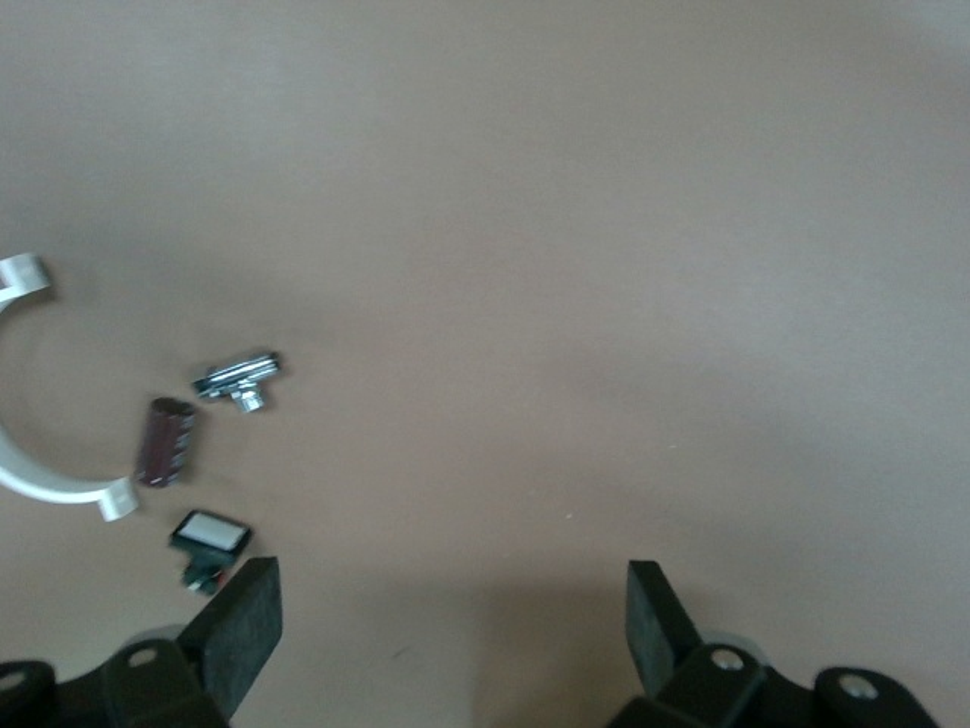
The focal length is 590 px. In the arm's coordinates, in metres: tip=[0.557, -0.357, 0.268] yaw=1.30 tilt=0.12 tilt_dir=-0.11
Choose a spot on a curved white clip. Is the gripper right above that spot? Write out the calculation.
Curved white clip: pixel (25, 476)
Going straight down, the gripper lands at: (468, 380)
Offset right in the image ≈ -0.333 m
Offset up in the image ≈ -0.064 m
Image right, in the arm's axes = (cos(yaw), sin(yaw)) = (cos(1.30), sin(1.30)) = (0.267, 0.964)
Image up, in the arm's axes = (-sin(yaw), cos(yaw)) = (-0.964, 0.267)
Move = offset right · image right + offset up · image up = -0.333 · (0.267, 0.964) + (-0.064) · (-0.964, 0.267) = (-0.027, -0.338) m
Target = tip + move = (0.557, -0.357) + (-0.027, -0.338) = (0.530, -0.695) m
Length of the move = √((-0.027)² + (-0.338)²) = 0.339 m
Lined up (within 0.02 m)? 0.339 ≥ 0.02, so no
